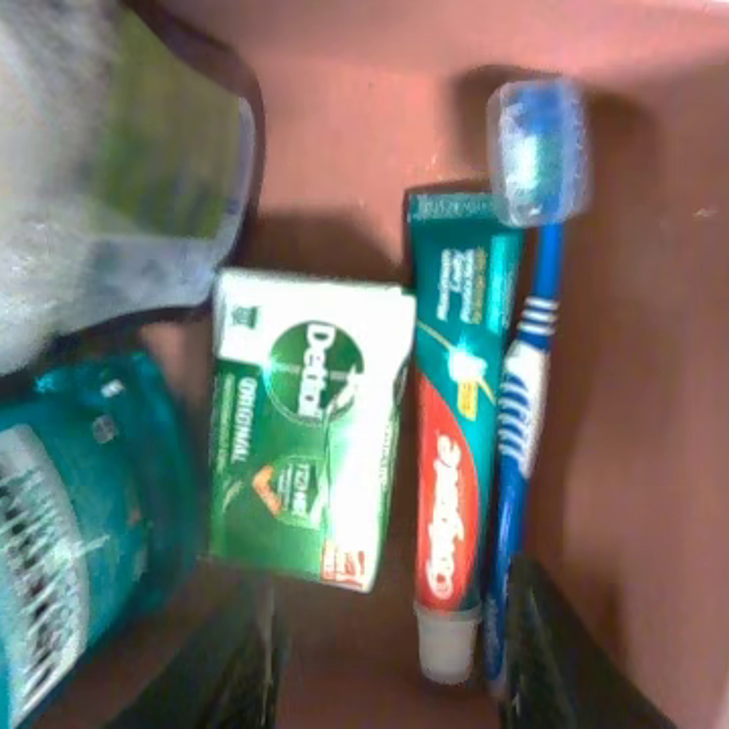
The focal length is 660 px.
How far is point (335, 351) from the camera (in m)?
0.179
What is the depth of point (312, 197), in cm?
20.2
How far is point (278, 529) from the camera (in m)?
0.188
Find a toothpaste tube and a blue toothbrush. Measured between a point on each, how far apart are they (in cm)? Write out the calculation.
Toothpaste tube: at (464, 244), depth ≈ 18.5 cm
Blue toothbrush: at (537, 110), depth ≈ 16.7 cm
Difference across the image ≈ 3.5 cm
Depth difference = 18.5 - 16.7 = 1.8 cm
Straight-line distance = √(difference across the image² + depth difference²) = √(3.5² + 1.8²) = 3.9 cm
